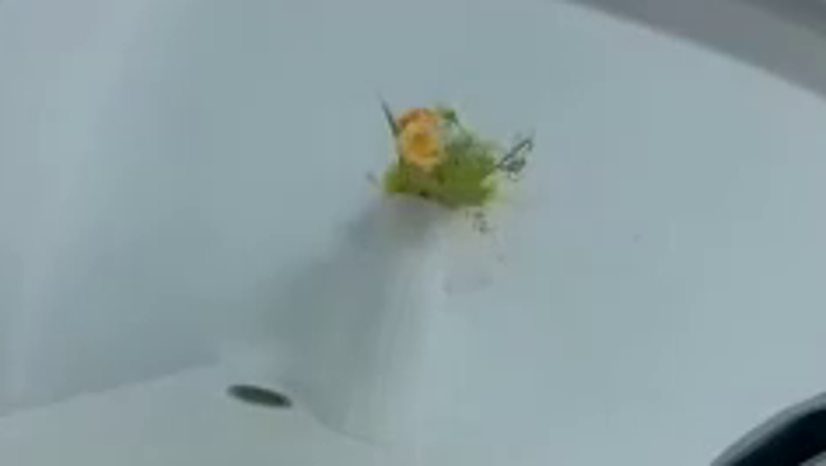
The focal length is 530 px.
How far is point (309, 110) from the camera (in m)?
0.63
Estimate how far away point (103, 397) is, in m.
0.38
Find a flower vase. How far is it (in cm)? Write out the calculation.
Location: (383, 362)
Edge pixels: (339, 303), (439, 334)
Span in pixels = sqrt((439 - 339)^2 + (334 - 303)^2) = 105 px
True span ≈ 10.5 cm
Depth = focal length * true span / span in pixels = 530 * 10.5 / 105 = 53.0 cm
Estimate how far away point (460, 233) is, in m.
0.53
